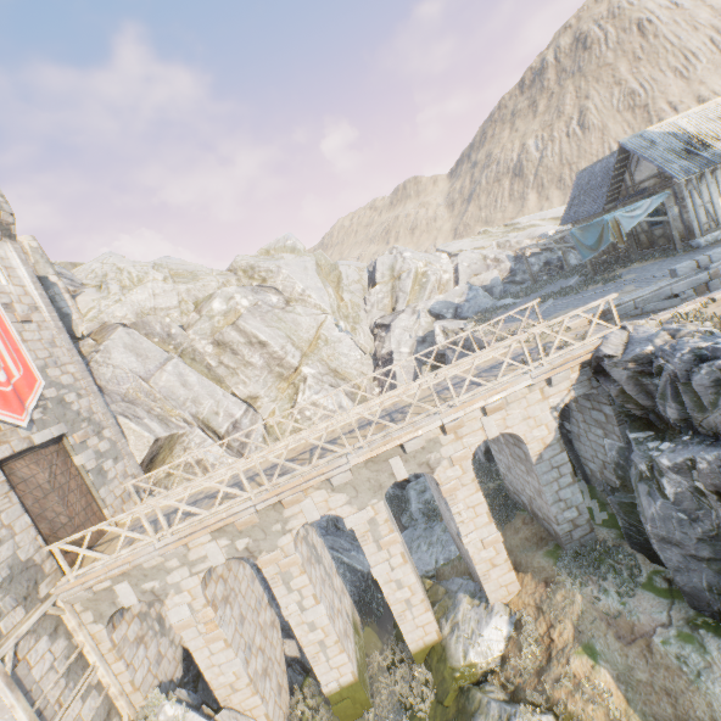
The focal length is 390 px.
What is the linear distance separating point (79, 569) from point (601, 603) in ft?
48.5

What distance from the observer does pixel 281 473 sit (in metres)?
12.7

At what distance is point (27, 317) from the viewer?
1478 centimetres

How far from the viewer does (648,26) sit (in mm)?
73813

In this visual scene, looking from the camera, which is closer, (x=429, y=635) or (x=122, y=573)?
(x=122, y=573)

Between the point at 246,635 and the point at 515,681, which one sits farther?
the point at 246,635

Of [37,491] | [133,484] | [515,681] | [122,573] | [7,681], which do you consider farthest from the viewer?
[133,484]

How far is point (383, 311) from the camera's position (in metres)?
32.1

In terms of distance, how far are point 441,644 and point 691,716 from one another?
6.36 m

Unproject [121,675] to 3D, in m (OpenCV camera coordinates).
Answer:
(-7.19, 9.46, 11.74)

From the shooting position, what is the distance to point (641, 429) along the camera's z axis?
11572 mm

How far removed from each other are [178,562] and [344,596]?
690cm

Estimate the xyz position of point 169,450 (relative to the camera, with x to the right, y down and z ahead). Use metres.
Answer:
(-9.77, 4.58, 20.04)

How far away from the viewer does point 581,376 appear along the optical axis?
1216 centimetres

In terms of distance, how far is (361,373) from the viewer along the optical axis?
1155 inches

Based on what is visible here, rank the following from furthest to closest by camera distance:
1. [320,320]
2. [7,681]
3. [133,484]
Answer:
[320,320] > [133,484] > [7,681]

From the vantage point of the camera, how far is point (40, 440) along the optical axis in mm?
12954

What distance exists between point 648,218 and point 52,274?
31.8m

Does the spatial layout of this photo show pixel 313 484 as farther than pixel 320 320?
No

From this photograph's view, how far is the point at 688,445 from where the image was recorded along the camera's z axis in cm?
915

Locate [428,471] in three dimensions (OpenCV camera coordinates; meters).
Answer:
(2.09, 3.43, 12.00)

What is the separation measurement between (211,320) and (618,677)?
2677cm

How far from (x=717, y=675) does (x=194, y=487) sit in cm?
1591
